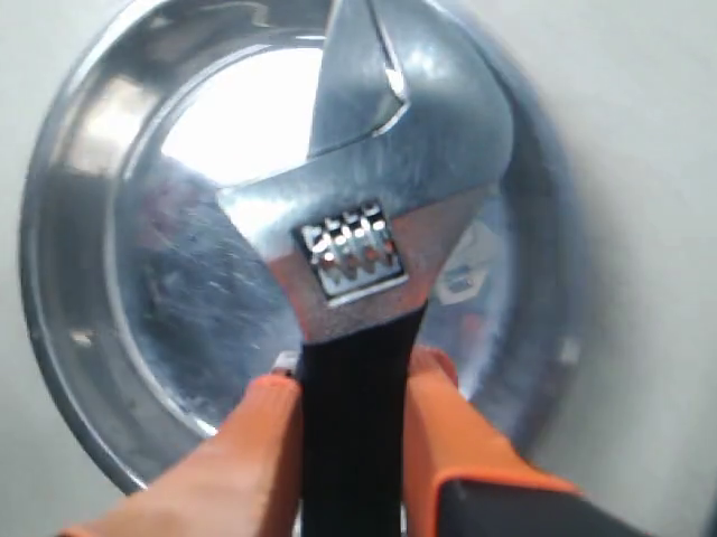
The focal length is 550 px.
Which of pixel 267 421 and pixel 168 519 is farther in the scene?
pixel 267 421

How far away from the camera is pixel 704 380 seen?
0.678 ft

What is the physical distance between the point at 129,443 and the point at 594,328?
0.206 metres

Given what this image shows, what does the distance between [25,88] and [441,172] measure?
28.3 centimetres

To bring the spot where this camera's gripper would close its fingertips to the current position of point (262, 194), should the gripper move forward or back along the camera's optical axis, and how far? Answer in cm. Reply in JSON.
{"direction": "back", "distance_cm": 2.4}

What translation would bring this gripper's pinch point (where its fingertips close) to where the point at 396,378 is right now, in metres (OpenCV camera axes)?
(0.008, -0.006, -0.013)

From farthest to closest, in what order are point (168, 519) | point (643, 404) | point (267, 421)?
point (643, 404) > point (267, 421) > point (168, 519)

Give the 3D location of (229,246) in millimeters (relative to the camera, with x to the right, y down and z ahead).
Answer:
(-59, 1, 254)

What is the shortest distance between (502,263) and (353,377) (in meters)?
0.137

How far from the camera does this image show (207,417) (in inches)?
9.89

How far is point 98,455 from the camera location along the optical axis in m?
0.243

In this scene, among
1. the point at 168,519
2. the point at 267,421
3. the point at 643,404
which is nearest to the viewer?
the point at 168,519

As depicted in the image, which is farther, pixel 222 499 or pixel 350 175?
pixel 350 175

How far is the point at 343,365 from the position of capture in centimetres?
10.5

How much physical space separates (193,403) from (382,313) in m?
0.181

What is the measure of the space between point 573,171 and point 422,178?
16.0 centimetres

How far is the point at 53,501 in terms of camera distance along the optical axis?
0.879 ft

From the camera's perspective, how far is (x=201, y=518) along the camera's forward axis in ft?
0.198

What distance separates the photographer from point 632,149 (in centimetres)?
23.2

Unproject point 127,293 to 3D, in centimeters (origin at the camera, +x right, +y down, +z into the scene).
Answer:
(-10.9, 2.3, 26.4)

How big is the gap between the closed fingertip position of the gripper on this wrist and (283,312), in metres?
0.129

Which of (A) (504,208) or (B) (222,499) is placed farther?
(A) (504,208)

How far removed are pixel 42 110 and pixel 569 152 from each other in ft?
0.861

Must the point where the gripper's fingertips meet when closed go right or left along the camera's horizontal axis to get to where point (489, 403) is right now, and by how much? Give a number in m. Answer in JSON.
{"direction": "right", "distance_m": 0.053}

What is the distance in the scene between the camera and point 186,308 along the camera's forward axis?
257 mm

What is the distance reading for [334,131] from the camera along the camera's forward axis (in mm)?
97

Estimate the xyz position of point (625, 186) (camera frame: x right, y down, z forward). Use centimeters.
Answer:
(11.1, -2.5, 23.0)
